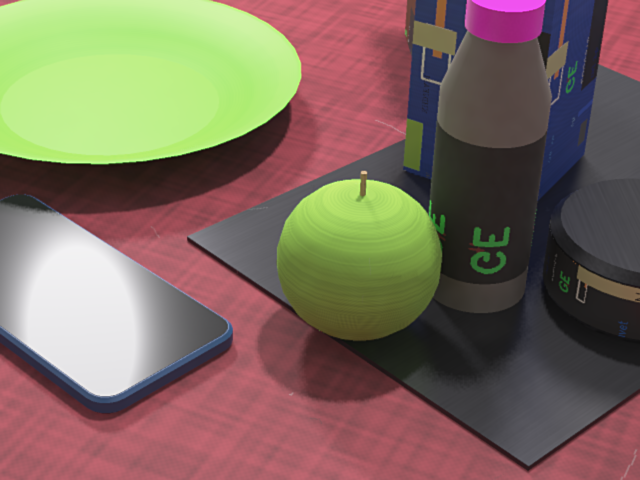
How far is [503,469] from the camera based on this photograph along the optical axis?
1.671 feet

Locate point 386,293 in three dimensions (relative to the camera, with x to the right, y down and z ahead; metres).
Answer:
(0.026, 0.021, 0.533)

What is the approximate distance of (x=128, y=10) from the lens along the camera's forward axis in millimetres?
799

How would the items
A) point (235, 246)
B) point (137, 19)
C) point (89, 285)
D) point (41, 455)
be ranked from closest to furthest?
point (41, 455)
point (89, 285)
point (235, 246)
point (137, 19)

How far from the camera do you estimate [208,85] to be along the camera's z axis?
753mm

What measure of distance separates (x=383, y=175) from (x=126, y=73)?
0.172 m

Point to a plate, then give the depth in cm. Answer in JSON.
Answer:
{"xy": [135, 78], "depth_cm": 75.8}

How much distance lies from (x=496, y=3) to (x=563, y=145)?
6.31 inches

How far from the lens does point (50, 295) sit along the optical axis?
0.578 metres

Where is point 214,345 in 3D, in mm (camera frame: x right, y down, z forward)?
(-43, 43, 555)

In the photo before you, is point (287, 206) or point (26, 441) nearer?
point (26, 441)

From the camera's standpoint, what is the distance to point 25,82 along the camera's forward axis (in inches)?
29.50

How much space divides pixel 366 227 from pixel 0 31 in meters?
0.328

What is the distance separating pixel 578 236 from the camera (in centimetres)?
57.5

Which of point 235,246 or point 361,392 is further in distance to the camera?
point 235,246

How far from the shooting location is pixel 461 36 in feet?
2.068

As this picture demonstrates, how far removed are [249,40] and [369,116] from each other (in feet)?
0.282

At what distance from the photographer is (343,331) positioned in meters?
0.546
